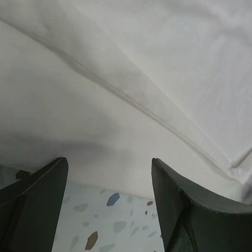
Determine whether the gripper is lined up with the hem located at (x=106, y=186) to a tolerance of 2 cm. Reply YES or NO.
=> NO
